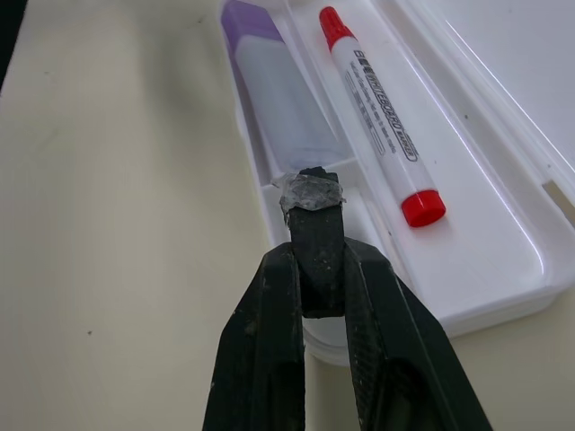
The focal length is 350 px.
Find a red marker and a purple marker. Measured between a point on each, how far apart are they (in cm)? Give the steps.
Red marker: pixel (375, 109), depth: about 14.3 cm
Purple marker: pixel (275, 84), depth: about 15.0 cm
Difference across the image: about 4.3 cm
Depth difference = 15.0 - 14.3 = 0.7 cm
Total distance = sqrt(difference across the image^2 + depth difference^2) = sqrt(4.3^2 + 0.7^2) = 4.4 cm
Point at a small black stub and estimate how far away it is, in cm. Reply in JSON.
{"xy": [313, 193], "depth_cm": 9.4}
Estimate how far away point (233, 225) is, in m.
0.143
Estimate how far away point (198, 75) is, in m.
0.191
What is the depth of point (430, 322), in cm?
6.5
